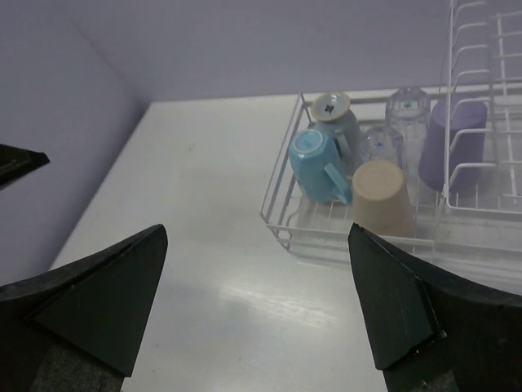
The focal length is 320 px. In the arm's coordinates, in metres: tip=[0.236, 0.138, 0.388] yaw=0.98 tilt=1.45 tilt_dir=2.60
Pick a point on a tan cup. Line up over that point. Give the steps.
Tan cup: at (383, 211)
Going straight down, the gripper lands at: (360, 344)
Gap right in the picture ≈ 0.063 m
Gap up in the picture ≈ 0.127 m
Picture right, in the arm's axes = (cos(yaw), sin(yaw)) = (cos(0.98), sin(0.98)) = (0.557, 0.830)
Picture up, in the arm's axes = (-sin(yaw), cos(yaw)) = (-0.830, 0.557)
Move = gap right × picture right + gap up × picture up = 0.063 × (0.557, 0.830) + 0.127 × (-0.830, 0.557) = (-0.070, 0.123) m
Target = tip + move = (0.236, 0.138) + (-0.070, 0.123) = (0.166, 0.261) m
Length of the move = √((-0.070)² + 0.123²) = 0.142 m
Lined up before the move (within 0.02 m)? 0.142 ≥ 0.02, so no
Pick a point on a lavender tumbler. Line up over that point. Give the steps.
Lavender tumbler: at (470, 116)
Going straight down, the gripper lands at: (360, 344)
Gap right in the picture ≈ 0.183 m
Gap up in the picture ≈ 0.224 m
Picture right, in the arm's axes = (cos(yaw), sin(yaw)) = (cos(0.98), sin(0.98)) = (0.557, 0.830)
Picture up, in the arm's axes = (-sin(yaw), cos(yaw)) = (-0.830, 0.557)
Move = gap right × picture right + gap up × picture up = 0.183 × (0.557, 0.830) + 0.224 × (-0.830, 0.557) = (-0.084, 0.277) m
Target = tip + move = (0.236, 0.138) + (-0.084, 0.277) = (0.152, 0.415) m
Length of the move = √((-0.084)² + 0.277²) = 0.289 m
Lined up before the move (within 0.02 m)? 0.289 ≥ 0.02, so no
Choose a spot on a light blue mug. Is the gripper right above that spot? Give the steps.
Light blue mug: at (316, 163)
Going straight down, the gripper lands at: (360, 344)
Gap right in the picture ≈ -0.016 m
Gap up in the picture ≈ 0.228 m
Picture right, in the arm's axes = (cos(yaw), sin(yaw)) = (cos(0.98), sin(0.98)) = (0.557, 0.830)
Picture up, in the arm's axes = (-sin(yaw), cos(yaw)) = (-0.830, 0.557)
Move = gap right × picture right + gap up × picture up = -0.016 × (0.557, 0.830) + 0.228 × (-0.830, 0.557) = (-0.198, 0.114) m
Target = tip + move = (0.236, 0.138) + (-0.198, 0.114) = (0.038, 0.252) m
Length of the move = √((-0.198)² + 0.114²) = 0.228 m
Lined up (within 0.02 m)? 0.228 ≥ 0.02, so no
